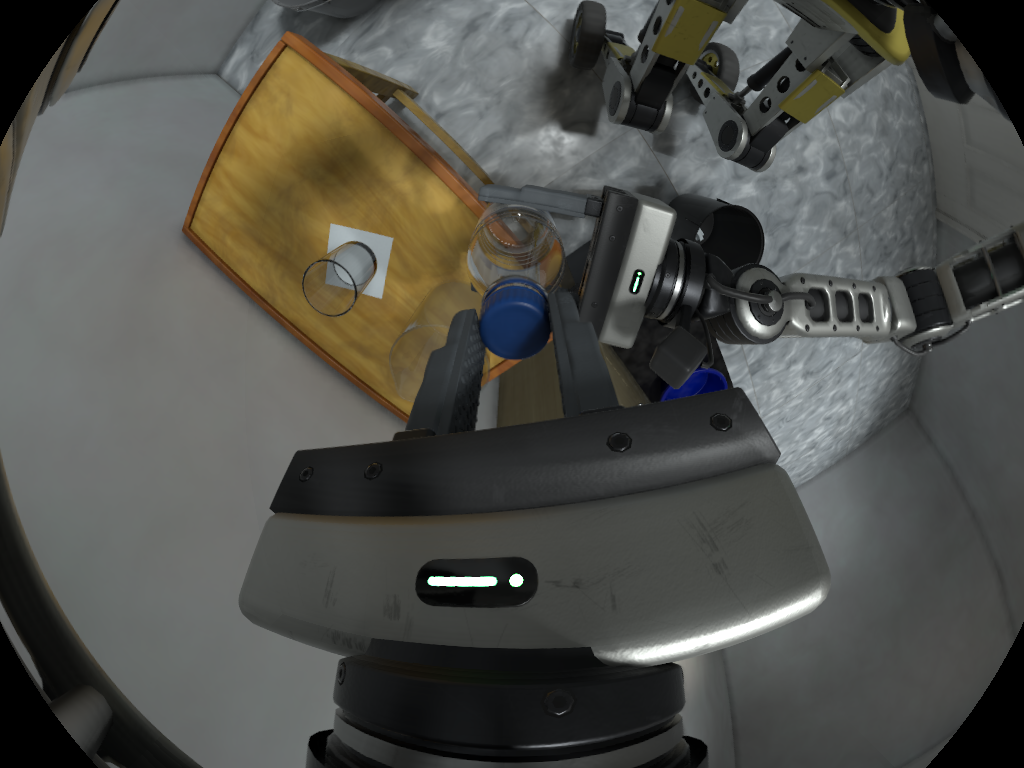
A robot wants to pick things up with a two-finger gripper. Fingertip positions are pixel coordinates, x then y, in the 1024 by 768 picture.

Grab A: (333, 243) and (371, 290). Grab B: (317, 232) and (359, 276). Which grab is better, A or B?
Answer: A

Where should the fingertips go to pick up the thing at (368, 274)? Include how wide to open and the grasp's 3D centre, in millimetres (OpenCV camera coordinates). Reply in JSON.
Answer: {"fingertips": [[335, 240], [372, 292]], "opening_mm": 86, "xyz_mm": [-201, -149, 383]}

